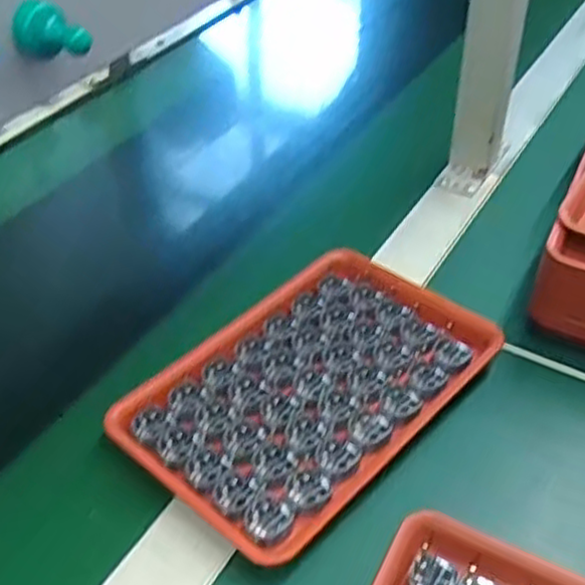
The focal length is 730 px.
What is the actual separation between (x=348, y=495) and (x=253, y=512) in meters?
0.057

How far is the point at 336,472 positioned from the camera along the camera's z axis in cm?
43.4

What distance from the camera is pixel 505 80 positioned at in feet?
2.056

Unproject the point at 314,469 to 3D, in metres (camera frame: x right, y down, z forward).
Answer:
(0.013, 0.107, 0.435)

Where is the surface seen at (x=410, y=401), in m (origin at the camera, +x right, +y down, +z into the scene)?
(0.077, 0.071, 0.472)

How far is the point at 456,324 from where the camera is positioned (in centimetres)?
51.7

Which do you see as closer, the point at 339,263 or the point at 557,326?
the point at 557,326

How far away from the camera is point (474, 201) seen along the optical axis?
2.211 feet

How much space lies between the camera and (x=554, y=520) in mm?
428

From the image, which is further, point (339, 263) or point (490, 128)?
point (490, 128)

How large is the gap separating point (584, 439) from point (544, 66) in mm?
608

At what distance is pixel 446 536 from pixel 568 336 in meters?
0.190

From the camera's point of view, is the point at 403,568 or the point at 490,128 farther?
the point at 490,128

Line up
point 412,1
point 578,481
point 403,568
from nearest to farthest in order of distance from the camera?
point 403,568 < point 578,481 < point 412,1

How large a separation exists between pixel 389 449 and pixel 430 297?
13.1 cm

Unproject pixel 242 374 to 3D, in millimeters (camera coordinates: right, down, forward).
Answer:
(-34, 56, 496)

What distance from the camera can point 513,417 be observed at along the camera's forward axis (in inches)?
18.78

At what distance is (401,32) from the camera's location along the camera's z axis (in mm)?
1589

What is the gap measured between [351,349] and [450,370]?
70 millimetres

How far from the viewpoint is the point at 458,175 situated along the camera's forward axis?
68.2 centimetres

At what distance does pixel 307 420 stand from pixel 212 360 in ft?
0.275

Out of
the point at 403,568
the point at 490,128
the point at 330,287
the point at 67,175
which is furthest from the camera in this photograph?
the point at 67,175

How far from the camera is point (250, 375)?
1.630 feet
